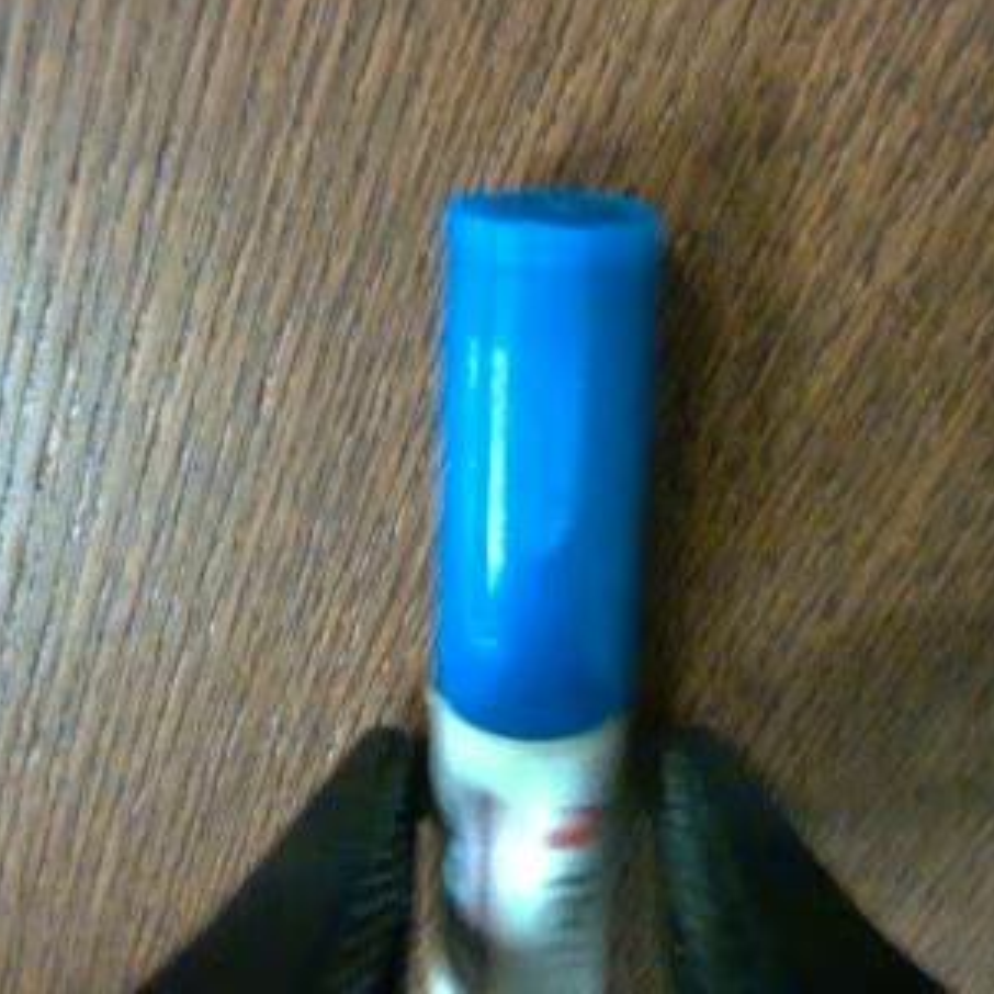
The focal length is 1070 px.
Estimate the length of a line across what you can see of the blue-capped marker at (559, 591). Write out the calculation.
Actual span ≈ 1.5 cm
Opposite edges: (439, 588), (640, 594)
Span in the image = √((640 − 439)² + (594 − 588)²) = 201 px
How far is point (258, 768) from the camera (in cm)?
10.2
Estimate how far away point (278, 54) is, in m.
0.079
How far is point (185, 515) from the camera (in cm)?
9.3
